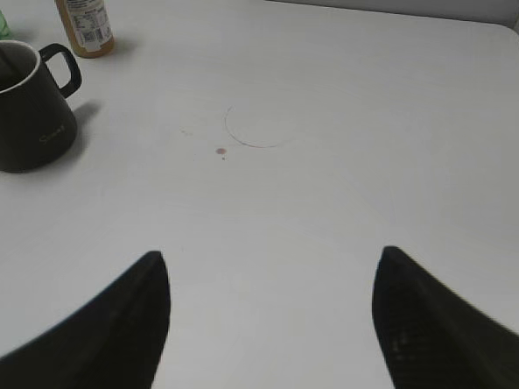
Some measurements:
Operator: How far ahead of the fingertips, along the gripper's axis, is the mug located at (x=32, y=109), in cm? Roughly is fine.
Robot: Approx. 27 centimetres.
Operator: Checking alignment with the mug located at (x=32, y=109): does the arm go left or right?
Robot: Pretty sure it's left.
